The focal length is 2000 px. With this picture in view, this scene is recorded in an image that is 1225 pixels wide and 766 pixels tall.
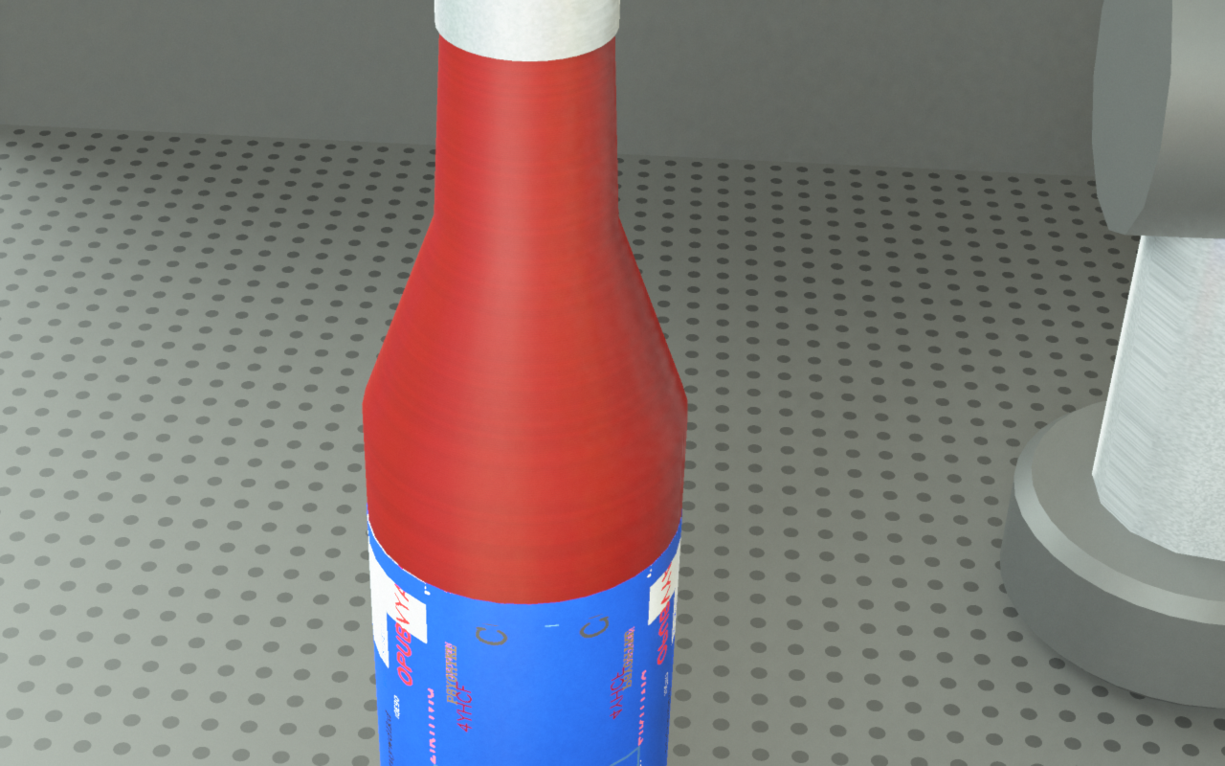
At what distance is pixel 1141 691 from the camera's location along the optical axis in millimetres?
503

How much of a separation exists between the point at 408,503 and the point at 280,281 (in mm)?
320

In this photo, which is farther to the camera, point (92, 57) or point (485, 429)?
point (92, 57)

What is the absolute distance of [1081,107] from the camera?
0.720 metres

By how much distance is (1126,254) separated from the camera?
2.264 ft

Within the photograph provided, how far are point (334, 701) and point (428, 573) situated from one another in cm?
15.1

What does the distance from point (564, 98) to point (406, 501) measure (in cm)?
8.0

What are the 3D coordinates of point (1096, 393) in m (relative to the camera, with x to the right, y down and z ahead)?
(0.150, 0.003, 0.620)

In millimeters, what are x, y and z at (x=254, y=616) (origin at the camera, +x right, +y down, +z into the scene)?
(-94, 61, 524)

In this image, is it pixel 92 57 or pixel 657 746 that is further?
pixel 92 57

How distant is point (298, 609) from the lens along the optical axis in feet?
1.728

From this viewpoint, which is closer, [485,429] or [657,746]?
[485,429]

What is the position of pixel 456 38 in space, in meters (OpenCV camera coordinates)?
(-0.025, -0.054, 0.316)

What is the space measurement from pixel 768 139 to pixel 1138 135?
0.974 ft

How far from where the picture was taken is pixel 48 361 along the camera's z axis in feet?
2.027

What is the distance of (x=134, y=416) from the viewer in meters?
0.596

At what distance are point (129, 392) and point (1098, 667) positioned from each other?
29.5 cm

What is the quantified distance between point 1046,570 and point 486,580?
205 millimetres

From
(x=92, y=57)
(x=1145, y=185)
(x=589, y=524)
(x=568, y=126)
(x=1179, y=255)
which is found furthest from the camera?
(x=92, y=57)

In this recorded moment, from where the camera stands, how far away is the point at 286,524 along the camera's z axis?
55.6 centimetres

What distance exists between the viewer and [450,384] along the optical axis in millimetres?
342

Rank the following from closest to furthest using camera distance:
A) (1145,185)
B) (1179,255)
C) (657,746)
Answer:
(657,746) < (1145,185) < (1179,255)

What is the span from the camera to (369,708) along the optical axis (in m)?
0.497
